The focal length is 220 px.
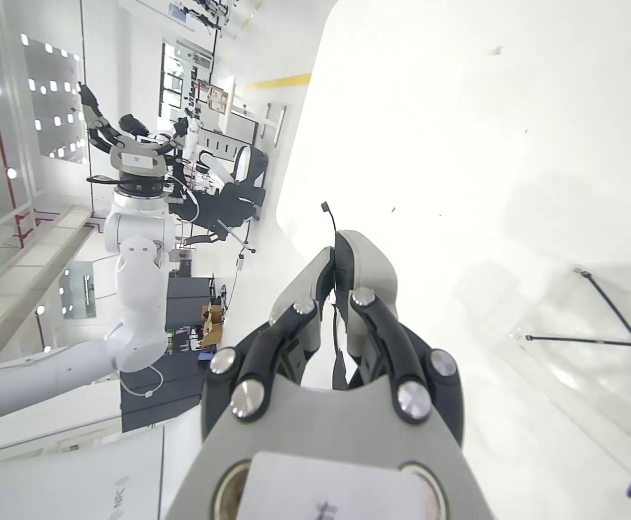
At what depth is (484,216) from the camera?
0.772 ft

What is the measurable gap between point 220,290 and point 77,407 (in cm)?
293.8

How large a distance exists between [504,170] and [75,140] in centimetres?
779.6

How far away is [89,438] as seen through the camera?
3.810 m

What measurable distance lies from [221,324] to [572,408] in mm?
4938

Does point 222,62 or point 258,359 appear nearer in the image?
point 258,359

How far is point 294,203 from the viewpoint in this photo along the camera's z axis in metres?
0.628

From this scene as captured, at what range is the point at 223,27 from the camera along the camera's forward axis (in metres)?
4.945

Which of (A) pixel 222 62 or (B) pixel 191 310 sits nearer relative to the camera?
(B) pixel 191 310

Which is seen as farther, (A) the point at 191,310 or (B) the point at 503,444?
(A) the point at 191,310

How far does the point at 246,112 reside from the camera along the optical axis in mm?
2595

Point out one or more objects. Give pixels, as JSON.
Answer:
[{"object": "zip tie", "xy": [324, 208]}]

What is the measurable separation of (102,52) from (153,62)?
2.805 ft

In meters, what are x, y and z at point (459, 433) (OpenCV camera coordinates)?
(0.032, 0.048, 0.056)

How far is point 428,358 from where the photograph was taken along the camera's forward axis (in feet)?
0.230

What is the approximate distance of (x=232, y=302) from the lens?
3.982m

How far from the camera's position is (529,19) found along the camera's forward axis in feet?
0.701

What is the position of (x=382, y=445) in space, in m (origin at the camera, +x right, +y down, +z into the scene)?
(0.011, 0.046, 0.050)
